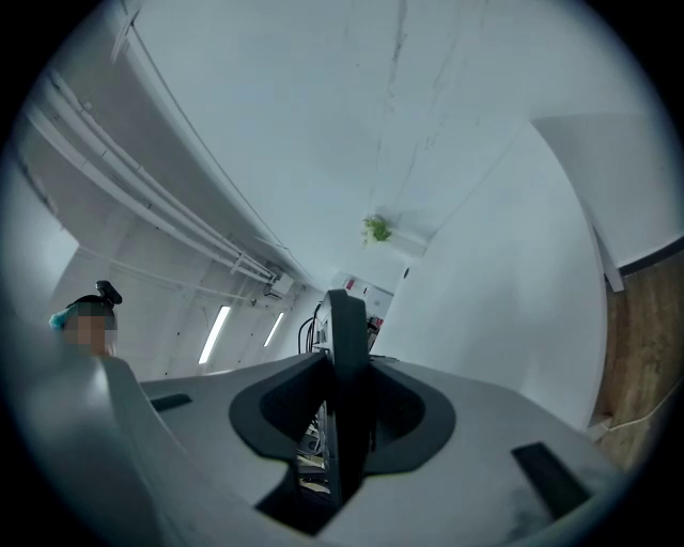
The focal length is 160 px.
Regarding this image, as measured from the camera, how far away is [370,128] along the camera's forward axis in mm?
388

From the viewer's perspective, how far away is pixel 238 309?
4.070 metres

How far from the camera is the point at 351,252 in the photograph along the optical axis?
1.403 meters

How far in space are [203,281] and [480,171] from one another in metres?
4.051

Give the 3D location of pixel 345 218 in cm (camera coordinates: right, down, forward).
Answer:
(1.7, -33.4, 93.5)

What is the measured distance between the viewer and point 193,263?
2.397 meters

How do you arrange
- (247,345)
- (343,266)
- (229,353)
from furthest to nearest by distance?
(247,345) > (229,353) > (343,266)

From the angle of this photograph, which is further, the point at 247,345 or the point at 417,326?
the point at 247,345

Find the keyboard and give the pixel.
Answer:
(344, 385)

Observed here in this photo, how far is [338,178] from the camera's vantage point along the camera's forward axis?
2.142 feet

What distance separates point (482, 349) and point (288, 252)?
9.003 feet

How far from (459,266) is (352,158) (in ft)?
1.694

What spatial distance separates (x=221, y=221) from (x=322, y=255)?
2193mm

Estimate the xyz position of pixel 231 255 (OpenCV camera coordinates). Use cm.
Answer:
(-179.4, -29.5, 229.1)

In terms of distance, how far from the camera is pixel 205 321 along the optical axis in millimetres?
2987

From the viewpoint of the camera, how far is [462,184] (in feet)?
1.337

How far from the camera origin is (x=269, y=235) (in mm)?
2122

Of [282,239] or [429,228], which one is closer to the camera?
[429,228]
